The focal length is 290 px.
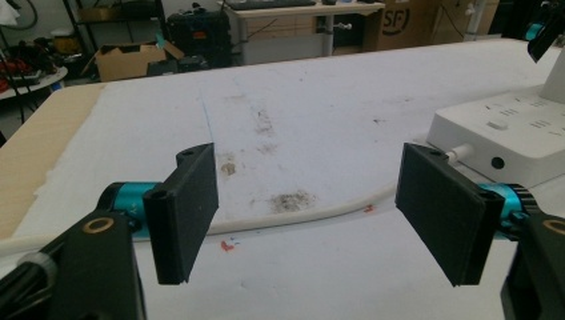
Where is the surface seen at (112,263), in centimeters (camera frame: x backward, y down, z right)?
(-5.5, 2.0, -3.3)

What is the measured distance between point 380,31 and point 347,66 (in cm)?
231.9

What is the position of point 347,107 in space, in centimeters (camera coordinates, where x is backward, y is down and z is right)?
(-34.1, -6.2, 7.6)

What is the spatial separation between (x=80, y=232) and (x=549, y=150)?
0.272 m

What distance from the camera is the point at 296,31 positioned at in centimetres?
222.2

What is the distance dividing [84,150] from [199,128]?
109mm

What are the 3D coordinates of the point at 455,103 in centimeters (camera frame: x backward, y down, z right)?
(-34.6, -6.8, 20.7)

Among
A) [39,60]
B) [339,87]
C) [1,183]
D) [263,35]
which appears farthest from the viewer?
[39,60]

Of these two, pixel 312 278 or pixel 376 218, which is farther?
pixel 376 218

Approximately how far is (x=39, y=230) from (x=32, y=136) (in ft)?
0.689

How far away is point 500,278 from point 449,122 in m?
0.132

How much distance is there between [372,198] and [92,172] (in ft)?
0.751

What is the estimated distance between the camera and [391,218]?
0.634 feet

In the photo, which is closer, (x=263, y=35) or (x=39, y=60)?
(x=263, y=35)

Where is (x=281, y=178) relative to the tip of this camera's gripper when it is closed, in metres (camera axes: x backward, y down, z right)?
(-0.119, 0.007, -0.010)

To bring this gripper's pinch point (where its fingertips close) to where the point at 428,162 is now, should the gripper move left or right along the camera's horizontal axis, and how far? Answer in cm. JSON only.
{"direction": "right", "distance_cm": 3.8}

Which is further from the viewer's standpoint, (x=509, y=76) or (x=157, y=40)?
(x=157, y=40)

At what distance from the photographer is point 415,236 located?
179 mm

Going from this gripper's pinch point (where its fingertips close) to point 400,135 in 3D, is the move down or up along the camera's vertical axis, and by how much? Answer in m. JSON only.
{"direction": "up", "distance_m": 0.032}

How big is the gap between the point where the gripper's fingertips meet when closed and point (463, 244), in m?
0.056

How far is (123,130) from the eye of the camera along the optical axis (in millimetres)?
307

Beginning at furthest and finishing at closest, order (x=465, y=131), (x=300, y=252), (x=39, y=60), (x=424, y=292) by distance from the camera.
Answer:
(x=39, y=60), (x=465, y=131), (x=300, y=252), (x=424, y=292)

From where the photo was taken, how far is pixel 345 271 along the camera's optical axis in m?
0.161

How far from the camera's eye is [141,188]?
0.082m

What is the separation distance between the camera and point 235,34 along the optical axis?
8.641ft

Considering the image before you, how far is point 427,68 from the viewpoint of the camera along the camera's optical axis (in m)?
0.459

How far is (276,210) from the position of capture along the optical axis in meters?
0.202
